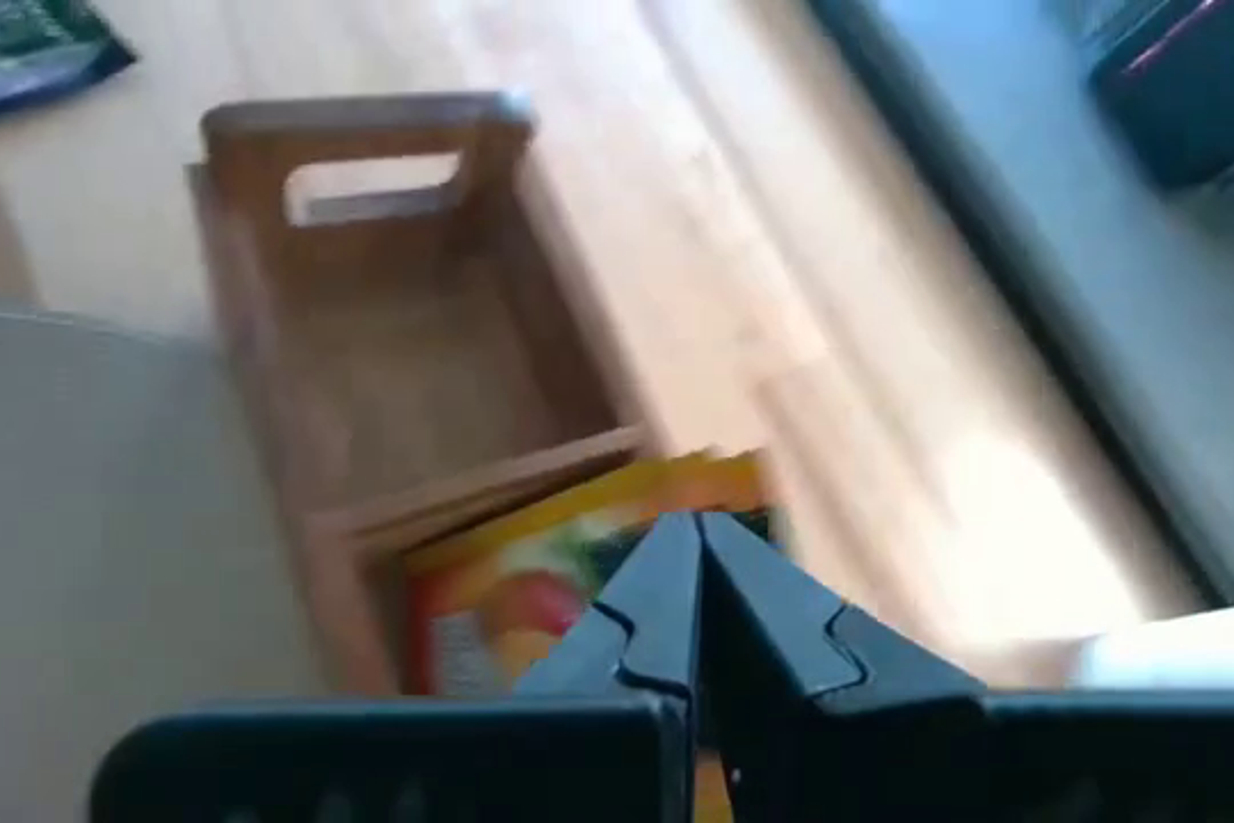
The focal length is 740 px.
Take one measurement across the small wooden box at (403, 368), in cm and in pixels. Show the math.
Real size ≈ 7.6 cm
Endpoints: (253, 416), (589, 310)
Size in pixels = √((589 - 253)² + (416 - 310)²) = 352 px
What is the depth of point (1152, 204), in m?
2.098
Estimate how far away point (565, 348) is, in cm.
18.8
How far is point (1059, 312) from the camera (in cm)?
30.6
